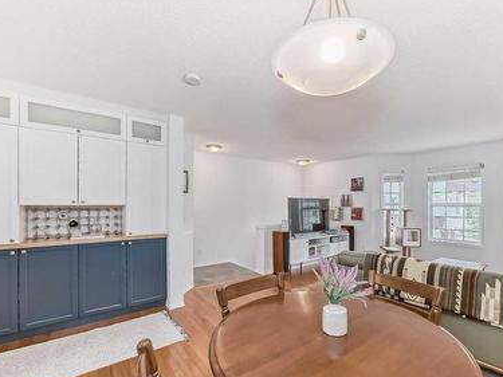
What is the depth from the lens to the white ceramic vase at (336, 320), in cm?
109.1
